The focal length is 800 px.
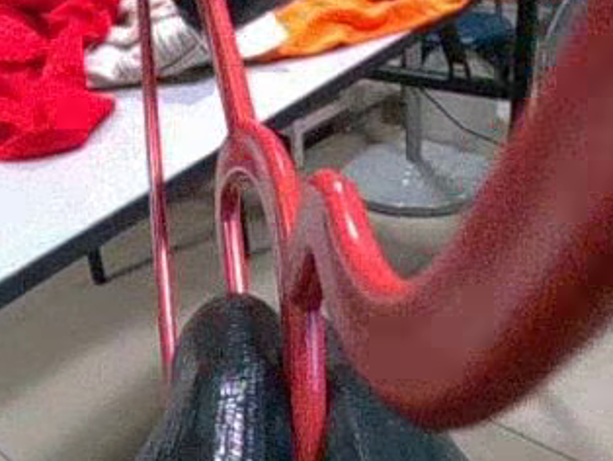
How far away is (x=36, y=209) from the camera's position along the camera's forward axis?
473 mm

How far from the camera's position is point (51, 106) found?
0.558m

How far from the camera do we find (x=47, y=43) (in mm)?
662

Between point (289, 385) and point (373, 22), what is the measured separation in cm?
69.1

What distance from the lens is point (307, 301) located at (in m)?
0.073

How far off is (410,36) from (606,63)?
0.712 metres

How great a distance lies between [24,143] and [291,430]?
0.512 metres

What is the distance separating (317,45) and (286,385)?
643 mm

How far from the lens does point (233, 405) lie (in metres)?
0.068

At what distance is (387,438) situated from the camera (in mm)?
67

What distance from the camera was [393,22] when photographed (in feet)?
2.443

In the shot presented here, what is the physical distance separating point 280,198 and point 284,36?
2.027 ft

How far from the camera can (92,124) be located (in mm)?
565

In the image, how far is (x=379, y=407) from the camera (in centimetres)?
7.1

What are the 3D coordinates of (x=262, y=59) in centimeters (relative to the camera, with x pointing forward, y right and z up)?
(68.4, -3.8, 14.7)

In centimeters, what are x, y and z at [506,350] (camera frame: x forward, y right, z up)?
(5.6, 1.4, -0.8)

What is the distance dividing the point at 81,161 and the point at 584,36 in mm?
504

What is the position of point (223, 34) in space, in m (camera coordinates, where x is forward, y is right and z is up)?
(0.112, -0.012, 0.028)
